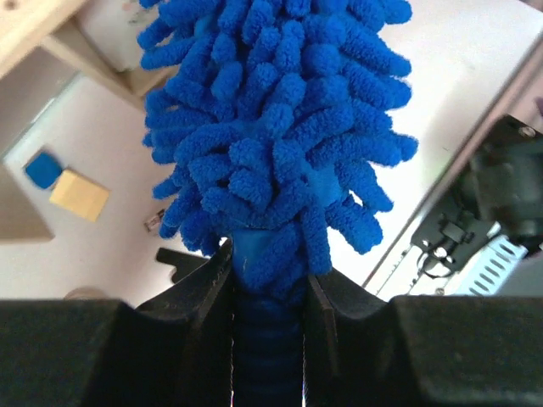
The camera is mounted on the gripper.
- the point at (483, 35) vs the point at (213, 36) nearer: the point at (213, 36)
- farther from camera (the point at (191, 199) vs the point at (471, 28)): the point at (471, 28)
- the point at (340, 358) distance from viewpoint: 6 cm
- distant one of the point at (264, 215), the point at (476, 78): the point at (476, 78)
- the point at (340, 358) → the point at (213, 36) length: 10 cm
